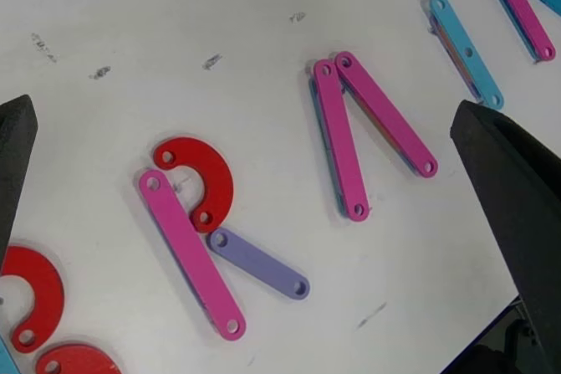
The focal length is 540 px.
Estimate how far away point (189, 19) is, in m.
0.415
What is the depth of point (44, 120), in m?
0.366
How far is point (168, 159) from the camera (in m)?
0.385
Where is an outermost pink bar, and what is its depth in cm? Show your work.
Pixel: (379, 108)
Endpoints: (337, 54), (433, 175)
Span in the image = √((433 - 337)² + (175 - 54)²) = 154 px
Physical span ≈ 13.0 cm
Distance from the camera = focal length × physical span / span in the image = 540 × 13.0 / 154 = 45.6 cm
